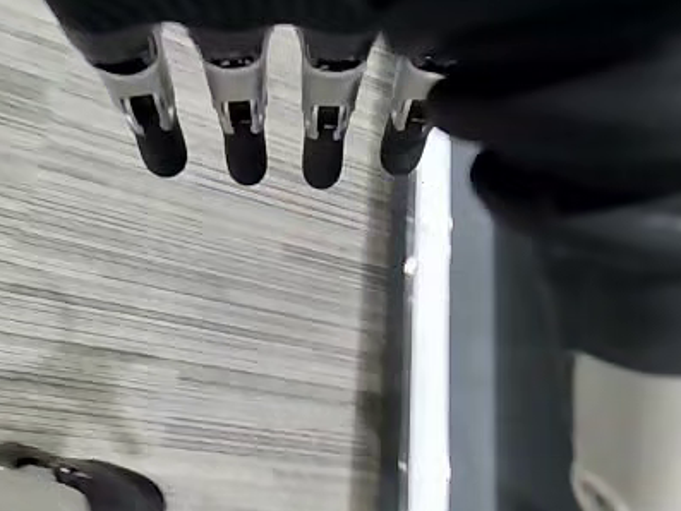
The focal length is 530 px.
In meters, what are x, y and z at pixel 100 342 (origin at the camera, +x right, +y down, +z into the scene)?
(-0.277, 0.100, 0.603)

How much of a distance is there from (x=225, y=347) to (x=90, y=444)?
185 mm

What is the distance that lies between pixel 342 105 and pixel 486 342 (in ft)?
1.748

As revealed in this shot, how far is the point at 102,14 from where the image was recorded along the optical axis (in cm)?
7.7

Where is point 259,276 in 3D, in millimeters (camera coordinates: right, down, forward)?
(-108, 29, 708)

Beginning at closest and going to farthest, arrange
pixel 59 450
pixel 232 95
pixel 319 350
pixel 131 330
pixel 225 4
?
pixel 225 4
pixel 232 95
pixel 59 450
pixel 131 330
pixel 319 350

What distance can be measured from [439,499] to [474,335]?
0.190 m

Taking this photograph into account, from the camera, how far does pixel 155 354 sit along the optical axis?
624mm

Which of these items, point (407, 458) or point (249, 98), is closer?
point (249, 98)

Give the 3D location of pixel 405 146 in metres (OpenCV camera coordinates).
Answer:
(0.018, -0.030, 0.153)

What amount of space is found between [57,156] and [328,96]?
601 mm

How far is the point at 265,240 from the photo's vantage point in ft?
2.384

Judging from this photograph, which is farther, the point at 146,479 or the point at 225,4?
the point at 146,479

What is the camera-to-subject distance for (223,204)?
716 mm

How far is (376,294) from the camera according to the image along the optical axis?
776 millimetres

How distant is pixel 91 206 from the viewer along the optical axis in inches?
25.32

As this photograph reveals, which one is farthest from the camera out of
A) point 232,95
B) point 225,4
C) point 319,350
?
point 319,350

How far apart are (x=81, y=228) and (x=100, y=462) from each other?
27.0cm

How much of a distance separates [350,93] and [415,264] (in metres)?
0.496

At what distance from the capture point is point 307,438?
2.205 ft

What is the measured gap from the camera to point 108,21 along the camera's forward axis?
79 millimetres

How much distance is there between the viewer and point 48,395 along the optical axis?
567 mm

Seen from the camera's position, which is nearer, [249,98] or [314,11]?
[314,11]
